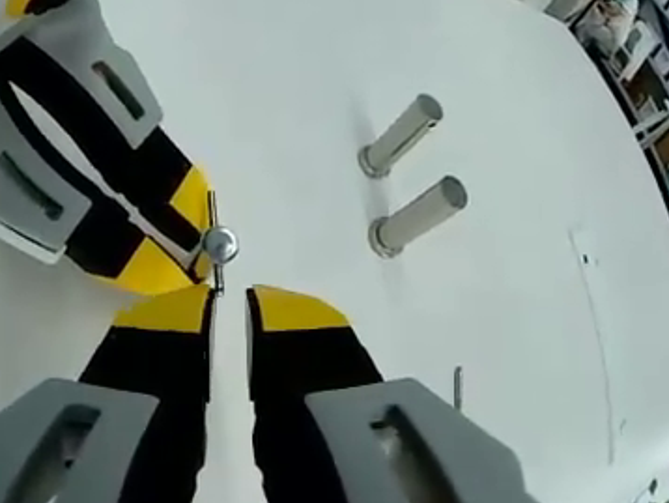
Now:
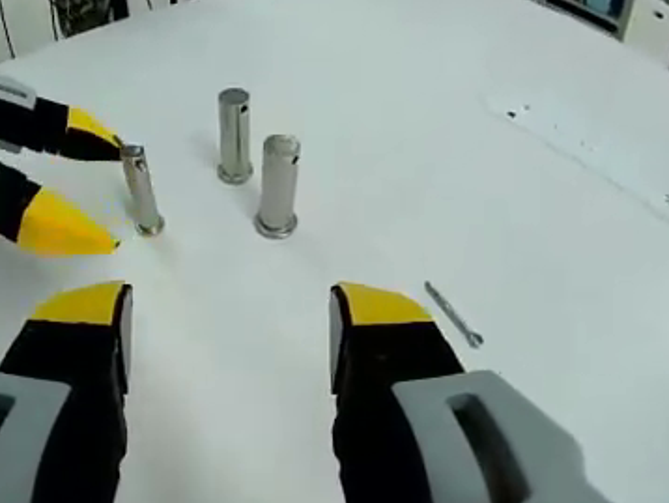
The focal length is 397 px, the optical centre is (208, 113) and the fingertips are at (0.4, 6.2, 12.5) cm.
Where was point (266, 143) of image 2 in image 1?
[443, 179]
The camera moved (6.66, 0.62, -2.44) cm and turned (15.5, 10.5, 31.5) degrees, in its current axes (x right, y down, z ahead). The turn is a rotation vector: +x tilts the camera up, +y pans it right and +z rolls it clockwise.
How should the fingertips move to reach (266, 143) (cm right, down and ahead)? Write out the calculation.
In image 1: (443, 179)
Lens distortion: too large to triangulate
Depth by eye ≈ 20.5 cm
Right of the camera = (x − centre x) × depth / focal length = (266 − 208) × 20.5 / 397 = 3.0 cm
Down from the camera = (y − centre y) × depth / focal length = (143 − 113) × 20.5 / 397 = 1.5 cm
From the fingertips = (right, down, depth) − fingertips = (3.0, 1.5, 20.5) − (0.4, 6.2, 12.5) = (2.6, -4.7, 8.0) cm
Would closing now pinch that exact spot? no
